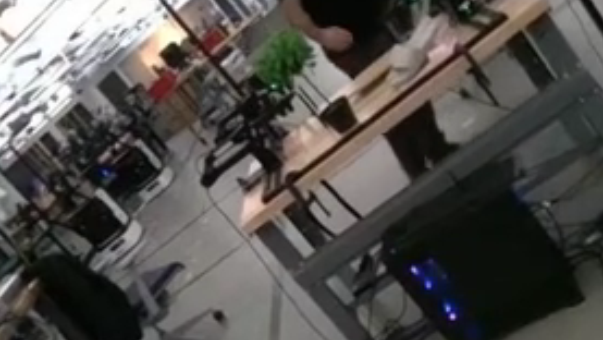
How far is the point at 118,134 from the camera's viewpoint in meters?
4.600

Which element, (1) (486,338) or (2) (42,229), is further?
(2) (42,229)

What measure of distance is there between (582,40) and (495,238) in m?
0.832

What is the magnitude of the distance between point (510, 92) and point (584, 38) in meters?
0.364

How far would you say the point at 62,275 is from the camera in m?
3.449

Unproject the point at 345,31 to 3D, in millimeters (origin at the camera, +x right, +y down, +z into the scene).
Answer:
(151, -520, 2821)

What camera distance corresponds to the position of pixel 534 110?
7.986 feet

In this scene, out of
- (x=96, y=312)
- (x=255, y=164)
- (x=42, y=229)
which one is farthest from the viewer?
(x=42, y=229)

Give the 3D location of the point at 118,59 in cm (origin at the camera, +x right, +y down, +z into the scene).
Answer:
(-119.8, -71.1, 457.1)

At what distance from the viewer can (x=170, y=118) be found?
4676 millimetres

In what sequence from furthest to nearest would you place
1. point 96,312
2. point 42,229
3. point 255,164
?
1. point 42,229
2. point 96,312
3. point 255,164

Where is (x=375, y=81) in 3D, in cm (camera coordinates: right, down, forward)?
(24.7, -30.2, 259.4)

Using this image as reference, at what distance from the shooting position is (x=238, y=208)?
265.7 centimetres

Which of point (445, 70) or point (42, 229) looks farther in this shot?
point (42, 229)

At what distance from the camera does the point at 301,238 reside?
2.763m

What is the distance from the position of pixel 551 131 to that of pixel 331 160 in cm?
76.7

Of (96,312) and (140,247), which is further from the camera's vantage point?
(140,247)

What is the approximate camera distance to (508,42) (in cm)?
237.7

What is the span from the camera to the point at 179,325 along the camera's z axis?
4.405 meters

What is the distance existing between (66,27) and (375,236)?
2.842m

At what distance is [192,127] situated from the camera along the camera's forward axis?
471.8 cm

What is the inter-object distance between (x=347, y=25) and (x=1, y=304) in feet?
6.867

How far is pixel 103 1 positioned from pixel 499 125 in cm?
296.2
